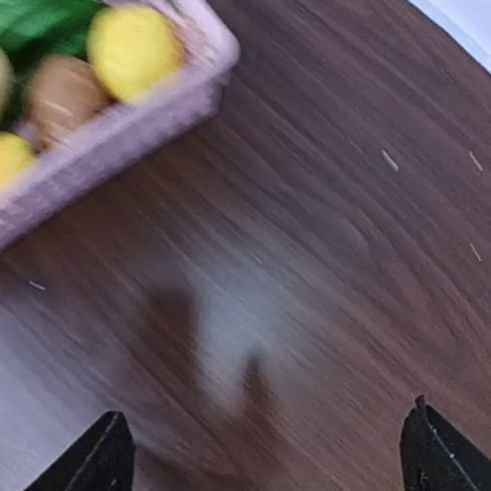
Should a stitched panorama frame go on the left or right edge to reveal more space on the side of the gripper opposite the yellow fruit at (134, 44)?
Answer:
Right.
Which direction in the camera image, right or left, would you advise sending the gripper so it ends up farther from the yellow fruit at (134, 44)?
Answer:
Right.
